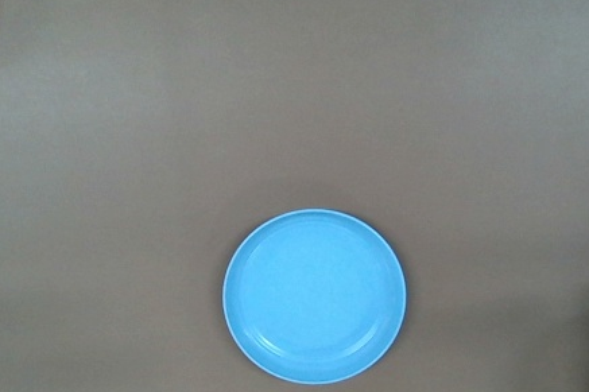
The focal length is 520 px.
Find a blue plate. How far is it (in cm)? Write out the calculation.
Location: (313, 292)
Edges: (224, 296), (405, 296)
Size in pixels = 405 - 224 = 181 px
Actual size ≈ 19.6 cm
Depth = focal length * actual size / size in pixels = 520 * 19.6 / 181 = 56.3 cm
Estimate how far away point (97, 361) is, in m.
0.609
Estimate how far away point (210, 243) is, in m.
0.577
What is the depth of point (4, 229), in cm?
57.9
